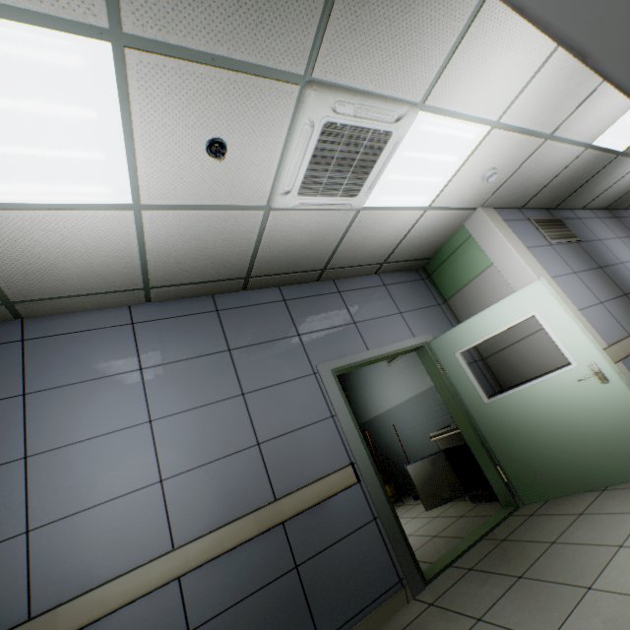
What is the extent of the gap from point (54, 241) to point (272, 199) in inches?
63.1

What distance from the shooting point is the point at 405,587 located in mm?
2691

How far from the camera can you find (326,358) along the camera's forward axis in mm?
3627

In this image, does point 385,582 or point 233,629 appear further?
point 385,582

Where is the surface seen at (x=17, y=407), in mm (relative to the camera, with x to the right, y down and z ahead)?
(-2289, 708, 2422)

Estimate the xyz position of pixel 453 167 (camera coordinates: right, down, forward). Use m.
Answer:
(1.42, -1.51, 3.23)

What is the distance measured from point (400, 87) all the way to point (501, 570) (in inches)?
148

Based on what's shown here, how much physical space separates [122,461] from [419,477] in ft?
12.8

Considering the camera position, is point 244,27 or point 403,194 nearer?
point 244,27

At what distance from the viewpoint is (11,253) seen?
2174 mm

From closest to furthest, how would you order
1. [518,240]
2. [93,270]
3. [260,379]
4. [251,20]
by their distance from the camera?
[251,20] < [93,270] < [260,379] < [518,240]

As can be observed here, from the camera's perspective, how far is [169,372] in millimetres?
2945

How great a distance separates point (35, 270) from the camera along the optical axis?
7.77 feet

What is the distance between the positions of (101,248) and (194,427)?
165cm

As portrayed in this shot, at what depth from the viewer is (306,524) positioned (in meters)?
2.70

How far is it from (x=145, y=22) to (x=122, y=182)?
903mm

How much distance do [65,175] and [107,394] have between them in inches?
67.9

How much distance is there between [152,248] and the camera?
2.62 meters

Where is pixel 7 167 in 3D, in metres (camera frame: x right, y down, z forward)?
(-1.69, -0.81, 1.73)

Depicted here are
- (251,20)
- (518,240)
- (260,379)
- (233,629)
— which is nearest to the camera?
(251,20)

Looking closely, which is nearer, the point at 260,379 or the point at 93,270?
the point at 93,270

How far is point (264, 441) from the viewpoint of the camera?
115 inches

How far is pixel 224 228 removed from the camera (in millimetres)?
2742
